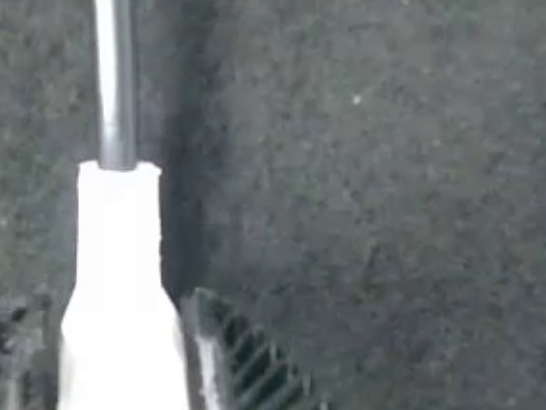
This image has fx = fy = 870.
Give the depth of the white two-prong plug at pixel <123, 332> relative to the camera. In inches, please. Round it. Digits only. 4
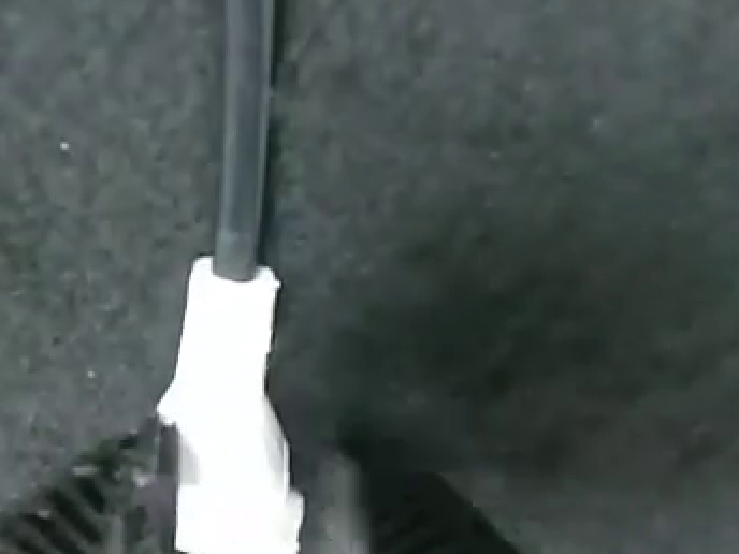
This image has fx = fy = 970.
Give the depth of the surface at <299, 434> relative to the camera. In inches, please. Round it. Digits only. 5
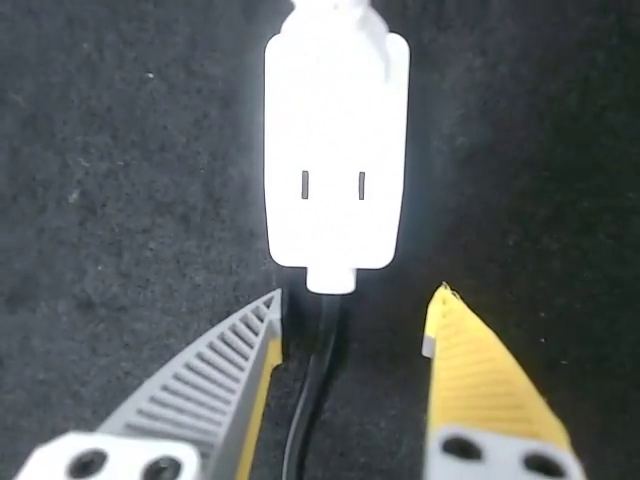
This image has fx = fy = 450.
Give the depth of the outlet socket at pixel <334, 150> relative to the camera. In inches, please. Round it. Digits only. 4
